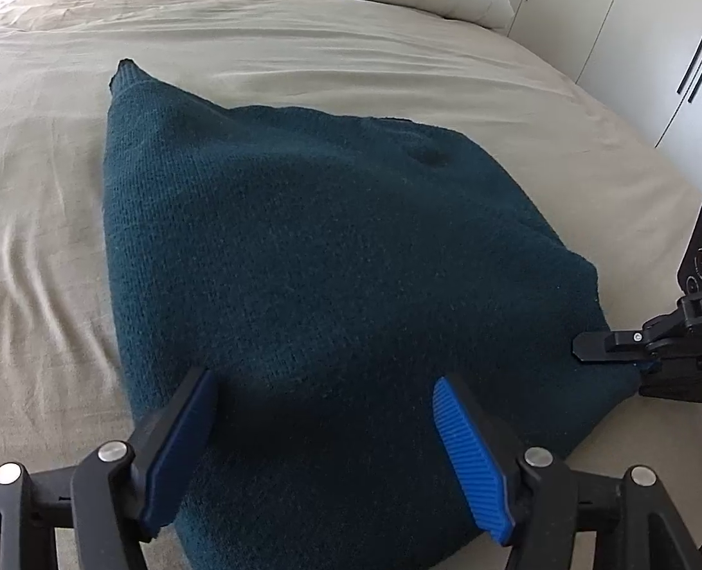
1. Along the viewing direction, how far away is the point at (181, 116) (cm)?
~17.0 cm.
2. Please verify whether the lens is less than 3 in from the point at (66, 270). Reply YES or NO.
NO.
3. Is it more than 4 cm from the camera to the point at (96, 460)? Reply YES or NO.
YES.
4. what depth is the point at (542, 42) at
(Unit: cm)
~156.2 cm.
